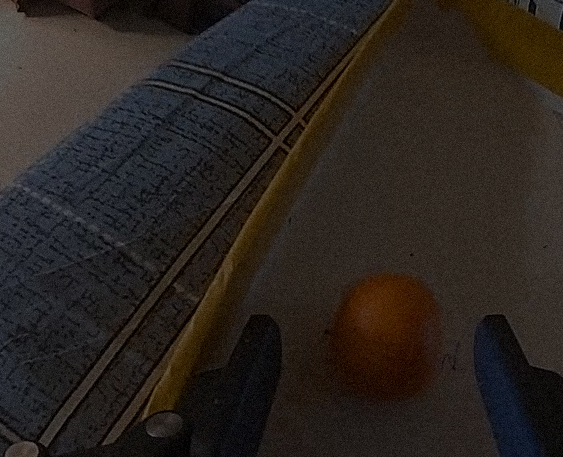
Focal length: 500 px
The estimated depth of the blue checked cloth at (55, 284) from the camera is 14.3 cm.
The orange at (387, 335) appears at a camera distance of 12.9 cm.
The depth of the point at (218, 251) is 16.5 cm.
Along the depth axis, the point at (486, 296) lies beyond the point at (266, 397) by 7.4 cm.
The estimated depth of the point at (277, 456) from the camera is 13.4 cm.
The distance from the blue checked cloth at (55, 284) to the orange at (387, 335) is 9.9 cm.
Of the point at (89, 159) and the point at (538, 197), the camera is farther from the point at (538, 197).
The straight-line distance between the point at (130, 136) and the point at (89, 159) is 1.8 cm.
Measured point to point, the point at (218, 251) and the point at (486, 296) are 10.0 cm apart.
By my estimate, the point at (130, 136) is 17.9 cm from the camera.
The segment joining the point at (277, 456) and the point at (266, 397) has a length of 4.4 cm.
